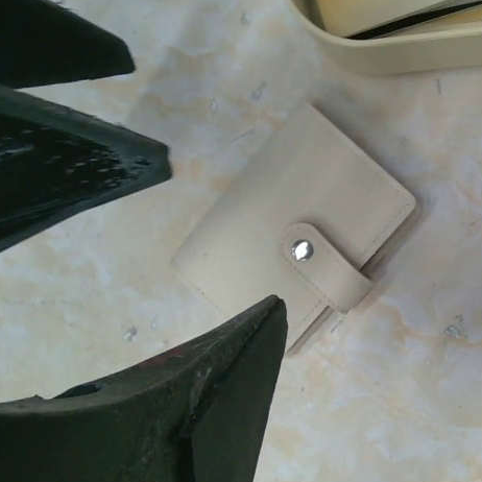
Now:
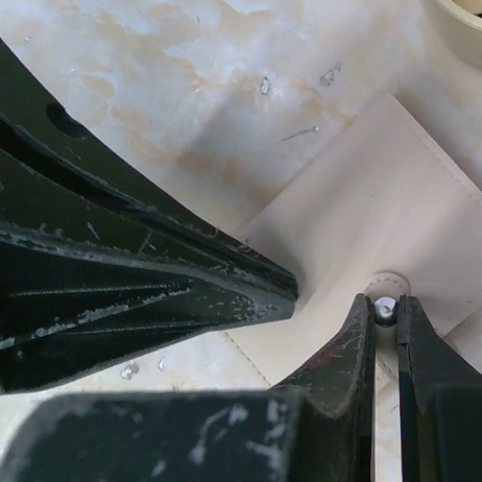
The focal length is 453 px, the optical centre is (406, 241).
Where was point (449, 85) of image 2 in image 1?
[342, 88]
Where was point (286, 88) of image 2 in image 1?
[228, 104]
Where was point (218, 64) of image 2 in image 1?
[178, 94]
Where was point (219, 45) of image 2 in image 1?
[178, 81]
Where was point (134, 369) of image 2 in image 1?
[132, 332]
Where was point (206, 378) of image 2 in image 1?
[190, 329]
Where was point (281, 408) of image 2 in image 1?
on the gripper
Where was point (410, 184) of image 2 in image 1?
[319, 157]
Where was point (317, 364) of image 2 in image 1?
on the gripper
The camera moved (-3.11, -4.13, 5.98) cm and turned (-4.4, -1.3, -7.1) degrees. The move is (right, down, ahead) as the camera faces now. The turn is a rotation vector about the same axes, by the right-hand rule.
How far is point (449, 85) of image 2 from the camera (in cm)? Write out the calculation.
Same point in image 1: (342, 88)
Lens distortion: small
With the camera's turn undone = (342, 88) rotated by (4.4, 1.3, 7.1) degrees = (373, 42)
Parallax in x = 373 − 449 = -76 px
Pixels from centre = 373 − 406 = -33 px
Depth = (focal length × move right − pixels from centre × move ahead) ÷ parallax = (453 × (-3.11) − (-33) × 5.98) ÷ (-76) = (-1408.83 − (-197.34)) ÷ (-76) = -1211.49 ÷ (-76) = 15.9 cm
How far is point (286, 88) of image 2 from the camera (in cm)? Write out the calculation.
Same point in image 1: (228, 104)
Lens distortion: small
With the camera's turn undone = (228, 104) rotated by (4.4, 1.3, 7.1) degrees = (256, 45)
Parallax in y = 45 − 88 = -43 px
Pixels from centre = 45 − 241 = -196 px
Depth = (focal length × move down − pixels from centre × move ahead) ÷ parallax = (453 × (-4.13) − (-196) × 5.98) ÷ (-43) = (-1870.89 − (-1172.08)) ÷ (-43) = -698.81 ÷ (-43) = 16.3 cm
